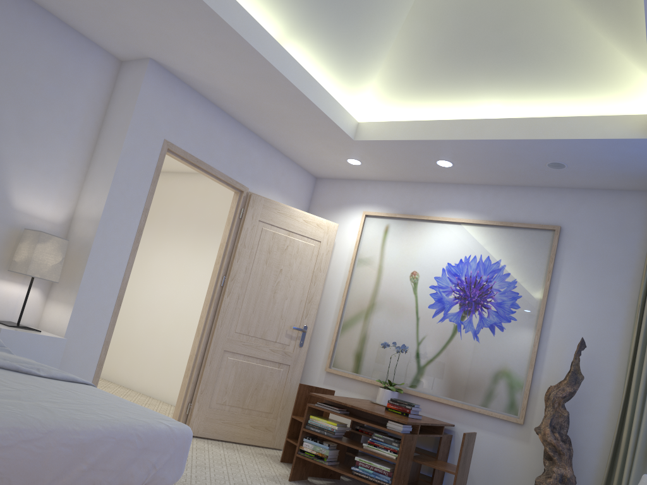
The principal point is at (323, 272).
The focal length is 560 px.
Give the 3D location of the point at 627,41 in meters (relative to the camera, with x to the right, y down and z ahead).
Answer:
(1.64, -1.25, 3.02)

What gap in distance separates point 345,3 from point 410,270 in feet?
7.00

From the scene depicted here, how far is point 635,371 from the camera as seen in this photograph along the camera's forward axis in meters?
3.51

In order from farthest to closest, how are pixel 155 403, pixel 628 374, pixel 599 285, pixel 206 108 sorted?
pixel 155 403 → pixel 206 108 → pixel 599 285 → pixel 628 374

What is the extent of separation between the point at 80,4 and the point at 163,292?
344 cm

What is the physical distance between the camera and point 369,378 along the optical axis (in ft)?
15.2

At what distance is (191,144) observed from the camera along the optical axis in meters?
4.10

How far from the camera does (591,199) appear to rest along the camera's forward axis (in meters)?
4.07

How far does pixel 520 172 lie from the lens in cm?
409

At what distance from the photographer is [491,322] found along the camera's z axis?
4.22 metres

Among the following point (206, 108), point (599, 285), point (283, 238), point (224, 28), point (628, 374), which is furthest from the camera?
point (283, 238)

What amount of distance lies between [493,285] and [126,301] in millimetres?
4191

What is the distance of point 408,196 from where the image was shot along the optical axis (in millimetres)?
4868

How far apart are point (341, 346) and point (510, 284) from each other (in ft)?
4.94

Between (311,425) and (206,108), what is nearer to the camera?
(311,425)

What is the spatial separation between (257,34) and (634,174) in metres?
2.58

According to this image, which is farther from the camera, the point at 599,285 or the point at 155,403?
the point at 155,403

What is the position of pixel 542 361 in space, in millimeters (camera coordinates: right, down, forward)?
(1554, 632, 3972)

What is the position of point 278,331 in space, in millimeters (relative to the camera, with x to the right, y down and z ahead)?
(-377, 496, 4729)

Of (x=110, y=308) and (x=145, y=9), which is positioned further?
(x=110, y=308)

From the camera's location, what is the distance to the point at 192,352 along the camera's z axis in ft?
14.6

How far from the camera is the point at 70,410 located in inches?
71.2

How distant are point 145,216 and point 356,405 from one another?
1.93m
